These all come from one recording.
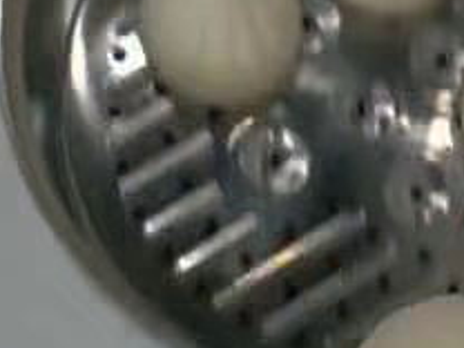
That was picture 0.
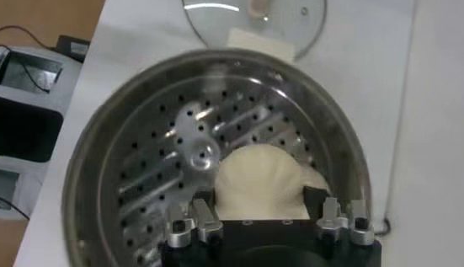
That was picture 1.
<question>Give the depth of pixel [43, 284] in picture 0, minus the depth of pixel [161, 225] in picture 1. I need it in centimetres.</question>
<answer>18.0 centimetres</answer>
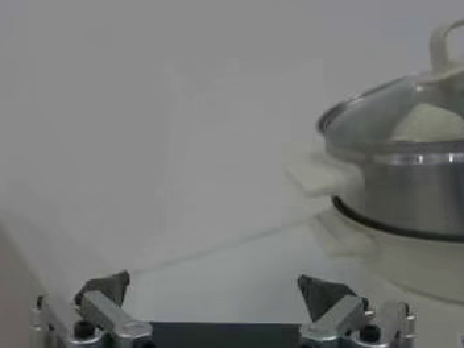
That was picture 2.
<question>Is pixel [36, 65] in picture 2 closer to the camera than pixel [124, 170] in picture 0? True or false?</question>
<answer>False</answer>
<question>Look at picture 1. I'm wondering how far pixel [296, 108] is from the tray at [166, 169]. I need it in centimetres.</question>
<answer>About 17.5 centimetres</answer>
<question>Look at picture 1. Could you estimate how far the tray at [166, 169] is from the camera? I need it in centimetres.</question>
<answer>About 33.7 centimetres</answer>
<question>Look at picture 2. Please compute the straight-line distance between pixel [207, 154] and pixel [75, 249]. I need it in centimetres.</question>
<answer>About 27.8 centimetres</answer>
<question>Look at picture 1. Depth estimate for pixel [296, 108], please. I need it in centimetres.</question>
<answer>About 34.0 centimetres</answer>
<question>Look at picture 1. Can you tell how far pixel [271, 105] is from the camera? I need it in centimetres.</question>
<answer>About 35.7 centimetres</answer>
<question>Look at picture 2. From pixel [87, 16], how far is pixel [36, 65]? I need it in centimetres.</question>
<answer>About 10.8 centimetres</answer>
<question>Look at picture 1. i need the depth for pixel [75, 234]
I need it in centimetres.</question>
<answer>About 25.4 centimetres</answer>
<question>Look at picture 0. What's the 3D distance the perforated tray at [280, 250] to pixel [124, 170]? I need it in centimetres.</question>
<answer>About 8.2 centimetres</answer>
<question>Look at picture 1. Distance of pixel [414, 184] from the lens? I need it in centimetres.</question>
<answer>About 49.1 centimetres</answer>
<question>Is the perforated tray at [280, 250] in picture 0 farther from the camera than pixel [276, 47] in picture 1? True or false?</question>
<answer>True</answer>
